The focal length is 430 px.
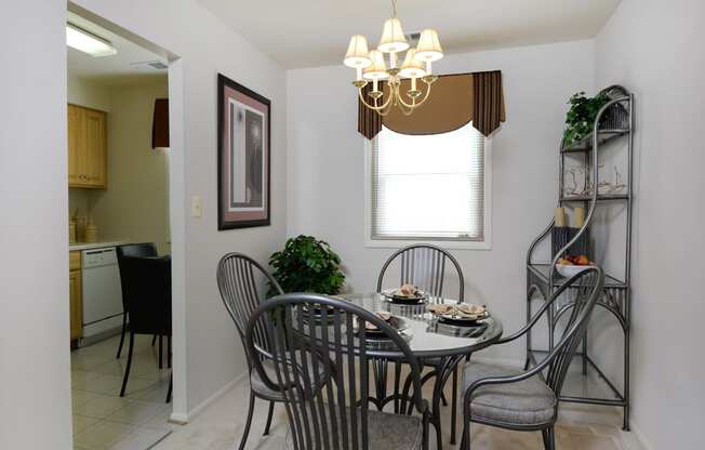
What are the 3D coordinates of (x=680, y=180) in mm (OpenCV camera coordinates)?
(1427, -195, 1870)

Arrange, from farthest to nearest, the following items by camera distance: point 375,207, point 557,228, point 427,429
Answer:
point 375,207, point 557,228, point 427,429

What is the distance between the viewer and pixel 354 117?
3.68 m

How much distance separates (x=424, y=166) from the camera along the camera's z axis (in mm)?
3570

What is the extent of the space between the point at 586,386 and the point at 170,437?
2.55 m

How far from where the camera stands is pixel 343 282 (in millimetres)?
3586

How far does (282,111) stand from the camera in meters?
3.77

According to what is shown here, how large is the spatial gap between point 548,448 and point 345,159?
2.62 m

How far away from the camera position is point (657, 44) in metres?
2.10

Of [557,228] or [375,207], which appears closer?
[557,228]

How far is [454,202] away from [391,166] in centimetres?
61

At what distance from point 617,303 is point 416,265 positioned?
4.01 feet

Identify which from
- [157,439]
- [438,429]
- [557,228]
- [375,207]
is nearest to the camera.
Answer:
[438,429]

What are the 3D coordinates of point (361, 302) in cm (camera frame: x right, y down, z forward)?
(5, 42, 232)

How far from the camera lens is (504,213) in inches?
132

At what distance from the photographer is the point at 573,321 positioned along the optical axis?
1.78 metres

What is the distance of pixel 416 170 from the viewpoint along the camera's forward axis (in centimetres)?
359

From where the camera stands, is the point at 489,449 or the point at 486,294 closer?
the point at 489,449

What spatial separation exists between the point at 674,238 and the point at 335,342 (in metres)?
1.65

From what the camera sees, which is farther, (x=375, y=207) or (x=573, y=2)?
(x=375, y=207)

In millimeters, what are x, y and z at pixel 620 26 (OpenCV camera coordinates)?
(1629, -1208, 2619)

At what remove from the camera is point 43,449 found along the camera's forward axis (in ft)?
5.43

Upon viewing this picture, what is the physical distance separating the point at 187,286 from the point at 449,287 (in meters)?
2.00
